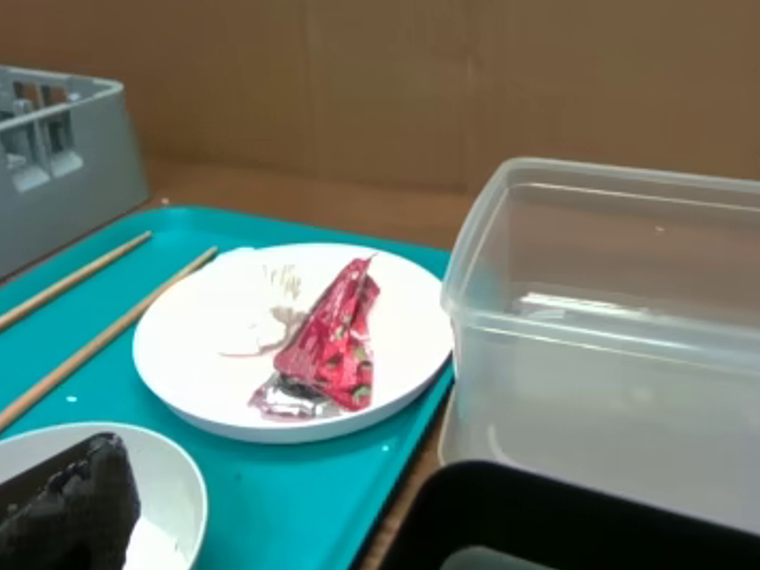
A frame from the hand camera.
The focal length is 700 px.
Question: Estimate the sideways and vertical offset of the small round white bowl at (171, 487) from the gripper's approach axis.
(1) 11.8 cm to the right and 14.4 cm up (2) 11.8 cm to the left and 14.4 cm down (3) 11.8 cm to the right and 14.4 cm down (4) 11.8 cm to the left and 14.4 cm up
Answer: (2)

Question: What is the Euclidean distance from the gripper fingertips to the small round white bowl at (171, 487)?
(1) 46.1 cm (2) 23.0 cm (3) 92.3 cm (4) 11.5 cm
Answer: (2)

